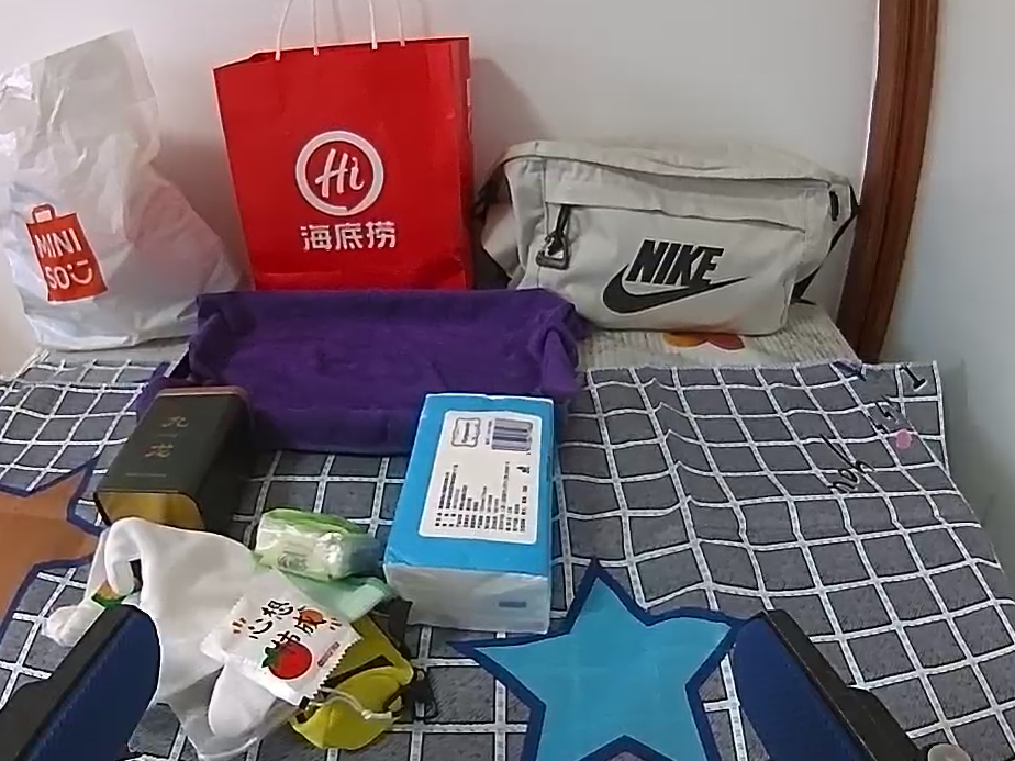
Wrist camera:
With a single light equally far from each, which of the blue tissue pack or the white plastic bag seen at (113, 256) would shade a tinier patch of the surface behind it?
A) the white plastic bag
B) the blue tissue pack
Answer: B
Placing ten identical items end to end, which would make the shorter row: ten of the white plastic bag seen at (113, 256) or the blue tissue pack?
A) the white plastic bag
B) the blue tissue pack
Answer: B
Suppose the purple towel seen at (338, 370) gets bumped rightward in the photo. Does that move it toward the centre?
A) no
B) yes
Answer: B
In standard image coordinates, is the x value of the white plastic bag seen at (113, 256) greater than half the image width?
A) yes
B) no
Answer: B
